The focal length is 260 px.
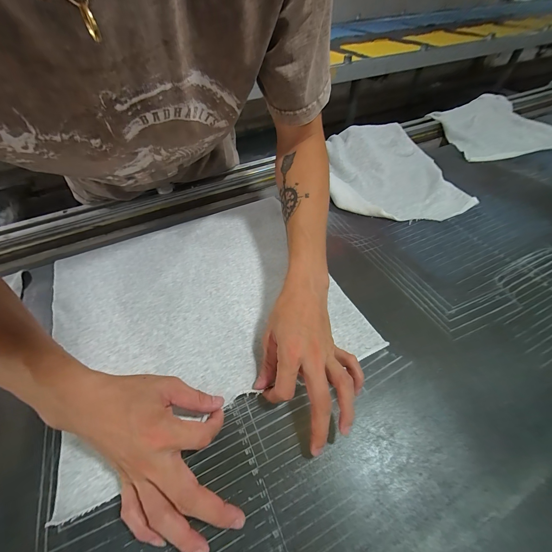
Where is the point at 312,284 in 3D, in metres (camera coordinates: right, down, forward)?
(0.044, 0.011, 0.305)

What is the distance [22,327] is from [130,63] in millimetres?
265

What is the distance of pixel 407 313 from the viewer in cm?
37.7

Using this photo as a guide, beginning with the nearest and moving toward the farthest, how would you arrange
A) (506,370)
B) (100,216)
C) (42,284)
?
(506,370)
(42,284)
(100,216)

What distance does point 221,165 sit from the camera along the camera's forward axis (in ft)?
1.915

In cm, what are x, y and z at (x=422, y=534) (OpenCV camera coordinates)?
(12.9, 22.7, 22.5)

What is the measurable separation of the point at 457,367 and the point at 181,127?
0.448 metres

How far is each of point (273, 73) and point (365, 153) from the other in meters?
0.452

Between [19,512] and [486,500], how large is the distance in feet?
1.463

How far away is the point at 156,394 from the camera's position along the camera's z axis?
24.7 centimetres

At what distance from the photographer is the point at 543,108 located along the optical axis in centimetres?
115.6

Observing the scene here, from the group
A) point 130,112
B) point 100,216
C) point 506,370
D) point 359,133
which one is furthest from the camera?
point 359,133

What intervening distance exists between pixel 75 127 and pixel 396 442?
445 mm

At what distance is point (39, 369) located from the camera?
0.770 ft

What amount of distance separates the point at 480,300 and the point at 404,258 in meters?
0.123

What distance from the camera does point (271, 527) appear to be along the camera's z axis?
0.762 feet

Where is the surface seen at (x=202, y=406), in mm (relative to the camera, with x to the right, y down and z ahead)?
(-79, 139, 273)

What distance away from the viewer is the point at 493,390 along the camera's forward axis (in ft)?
1.012

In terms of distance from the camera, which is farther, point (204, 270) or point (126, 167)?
point (204, 270)

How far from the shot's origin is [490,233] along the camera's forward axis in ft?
1.567

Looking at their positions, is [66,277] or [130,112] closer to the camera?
[130,112]

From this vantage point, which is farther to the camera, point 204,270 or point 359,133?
point 359,133

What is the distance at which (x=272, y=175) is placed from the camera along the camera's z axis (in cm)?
62.1
